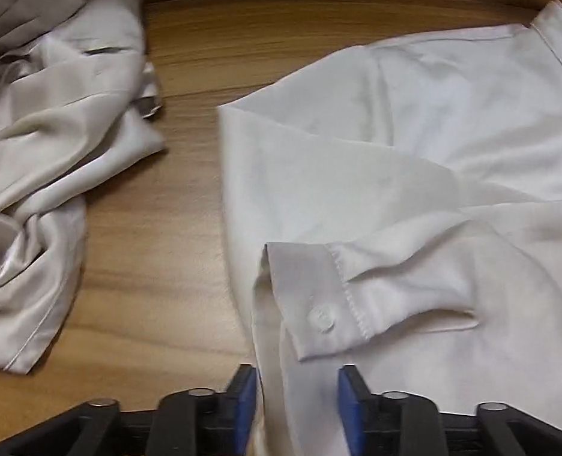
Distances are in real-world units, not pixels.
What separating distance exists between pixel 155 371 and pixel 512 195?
0.622 ft

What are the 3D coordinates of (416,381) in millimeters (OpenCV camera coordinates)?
(54, 61, 167)

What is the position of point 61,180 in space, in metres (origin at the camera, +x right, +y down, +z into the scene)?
(-0.116, -0.026, 0.216)

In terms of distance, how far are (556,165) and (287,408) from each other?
0.183 m

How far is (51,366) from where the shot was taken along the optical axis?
0.631ft

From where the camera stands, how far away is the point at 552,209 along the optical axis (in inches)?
7.60

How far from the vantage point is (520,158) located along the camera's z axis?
0.210 metres

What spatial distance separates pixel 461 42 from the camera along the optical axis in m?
0.251

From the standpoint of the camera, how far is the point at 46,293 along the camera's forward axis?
0.649ft

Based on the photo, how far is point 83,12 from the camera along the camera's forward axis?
0.270 meters

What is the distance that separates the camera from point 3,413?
183 mm

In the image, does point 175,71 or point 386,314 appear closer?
point 386,314

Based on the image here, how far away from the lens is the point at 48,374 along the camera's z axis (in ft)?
0.626

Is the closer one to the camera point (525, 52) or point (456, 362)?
point (456, 362)

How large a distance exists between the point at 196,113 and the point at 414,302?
158 millimetres

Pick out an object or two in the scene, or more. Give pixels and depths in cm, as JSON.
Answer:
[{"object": "buttoned cuff", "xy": [316, 293], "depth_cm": 17.3}, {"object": "cream shirt", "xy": [514, 209], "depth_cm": 19.6}]

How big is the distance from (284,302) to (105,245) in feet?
0.349
